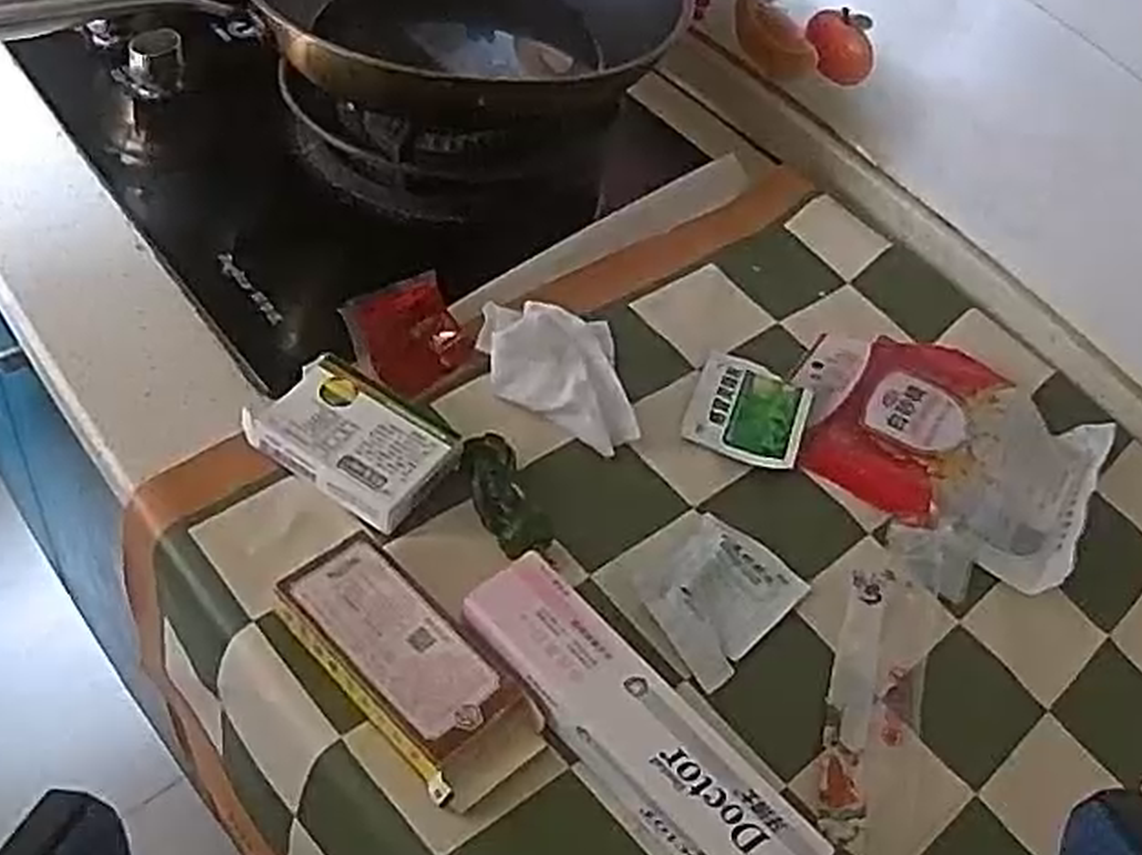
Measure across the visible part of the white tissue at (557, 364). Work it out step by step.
Real span ≈ 9.6 cm
Edge pixels: (486, 325), (631, 405)
Apparent span = √((631 − 486)² + (405 − 325)²) = 166 px
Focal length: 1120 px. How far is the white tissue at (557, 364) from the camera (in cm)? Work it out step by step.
Depth = focal length × real span ÷ apparent span = 1120 × 9.6 ÷ 166 = 64.8 cm
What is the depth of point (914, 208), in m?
0.80
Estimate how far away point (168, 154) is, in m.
0.74
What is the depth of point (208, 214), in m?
0.71
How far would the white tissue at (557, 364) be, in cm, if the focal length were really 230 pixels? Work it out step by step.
Depth = focal length × real span ÷ apparent span = 230 × 9.6 ÷ 166 = 13.3 cm
